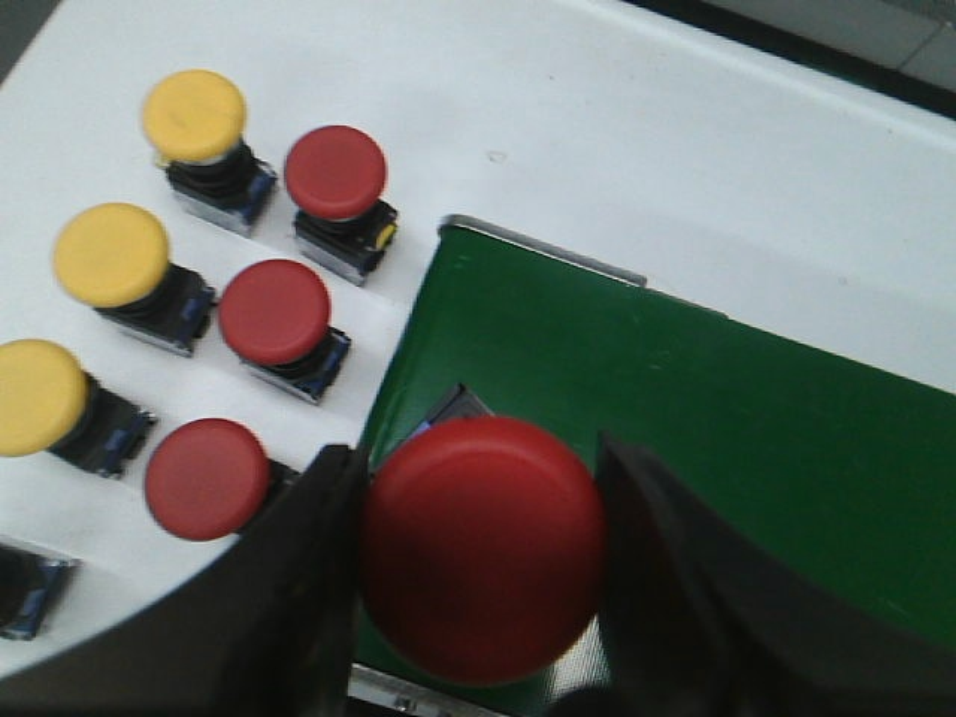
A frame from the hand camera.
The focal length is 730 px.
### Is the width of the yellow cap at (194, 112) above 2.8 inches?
no

